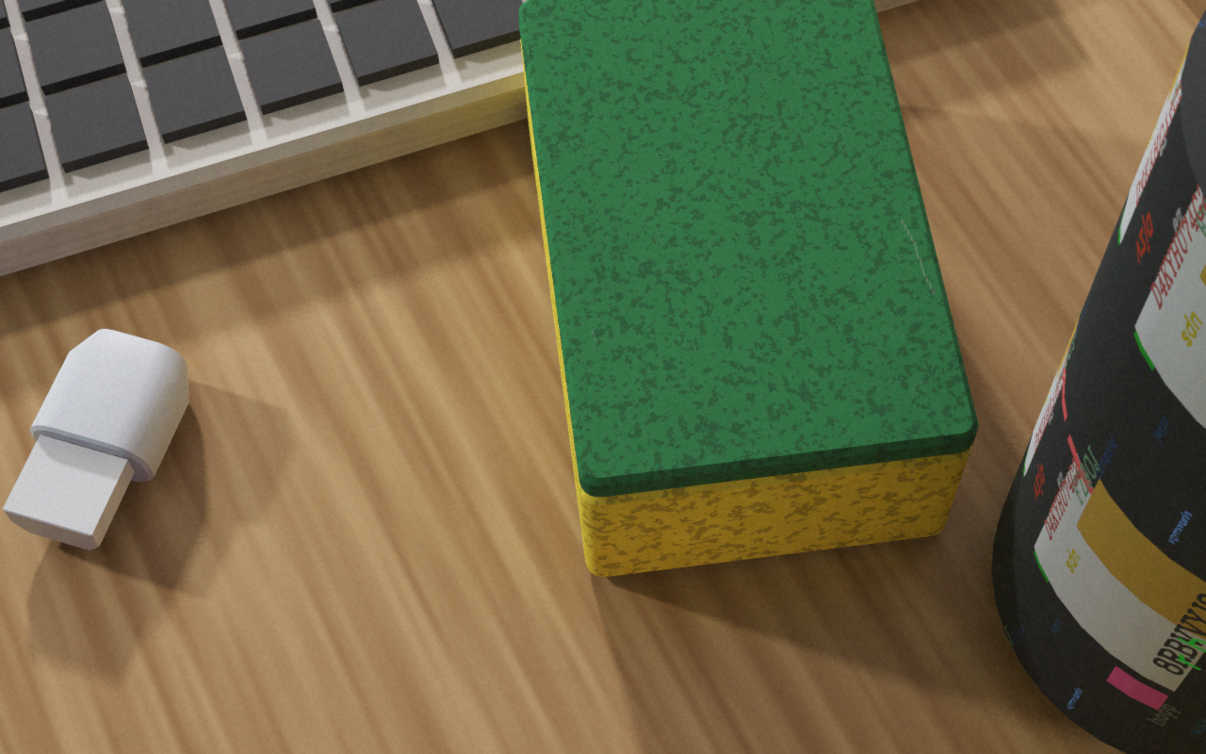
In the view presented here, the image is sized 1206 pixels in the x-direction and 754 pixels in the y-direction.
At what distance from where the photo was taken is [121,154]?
13.78 inches

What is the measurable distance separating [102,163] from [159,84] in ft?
0.062

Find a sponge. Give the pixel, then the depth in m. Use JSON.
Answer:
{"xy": [740, 281], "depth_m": 0.305}

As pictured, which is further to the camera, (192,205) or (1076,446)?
(192,205)

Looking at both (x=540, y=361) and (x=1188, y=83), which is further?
(x=540, y=361)

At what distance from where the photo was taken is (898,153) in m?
0.316

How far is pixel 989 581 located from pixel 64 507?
0.521 ft

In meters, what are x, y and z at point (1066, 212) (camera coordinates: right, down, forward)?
(0.088, -0.031, 0.357)

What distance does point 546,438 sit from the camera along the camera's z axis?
0.337 meters

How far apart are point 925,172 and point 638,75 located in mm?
68

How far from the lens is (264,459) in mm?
336

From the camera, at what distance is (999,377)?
34.0cm

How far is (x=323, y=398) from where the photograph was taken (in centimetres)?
34.1

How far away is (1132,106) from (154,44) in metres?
0.190

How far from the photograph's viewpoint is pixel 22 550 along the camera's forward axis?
12.93 inches

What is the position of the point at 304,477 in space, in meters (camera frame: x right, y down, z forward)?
(-0.053, 0.018, 0.334)

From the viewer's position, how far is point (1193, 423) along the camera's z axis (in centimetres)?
22.1
